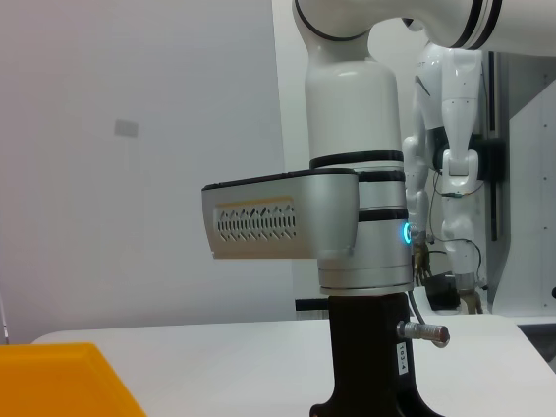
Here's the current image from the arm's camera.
- Compared with the spot at (464, 161), is the trash can at (45, 393) closer to the camera?
[a] No
[b] Yes
- b
- what depth is the spot at (476, 56) at
[a] 3808mm
[b] 1800mm
- b
- Quick one: the spot at (136, 215) nearer the lens than the spot at (300, 347)?
[a] Yes
[b] No
- b
